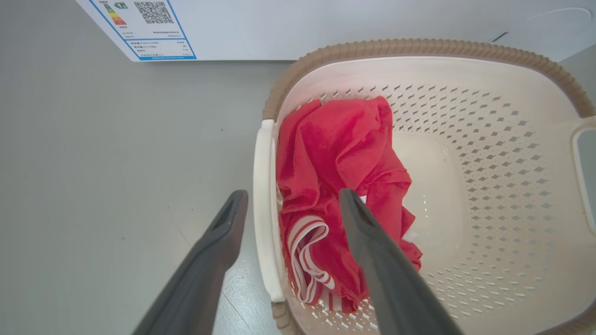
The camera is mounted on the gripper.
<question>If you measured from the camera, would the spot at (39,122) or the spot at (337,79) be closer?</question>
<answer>spot at (337,79)</answer>
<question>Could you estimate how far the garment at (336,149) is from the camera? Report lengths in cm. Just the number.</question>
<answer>21.1</answer>
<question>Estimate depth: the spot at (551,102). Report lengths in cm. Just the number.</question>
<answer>21.0</answer>
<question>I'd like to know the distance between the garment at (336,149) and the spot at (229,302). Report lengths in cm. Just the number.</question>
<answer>21.8</answer>
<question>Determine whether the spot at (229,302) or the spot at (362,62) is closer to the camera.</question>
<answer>spot at (362,62)</answer>
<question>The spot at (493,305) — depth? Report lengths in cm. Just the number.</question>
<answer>21.1</answer>
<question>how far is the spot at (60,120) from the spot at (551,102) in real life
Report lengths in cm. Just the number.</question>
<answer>55.8</answer>
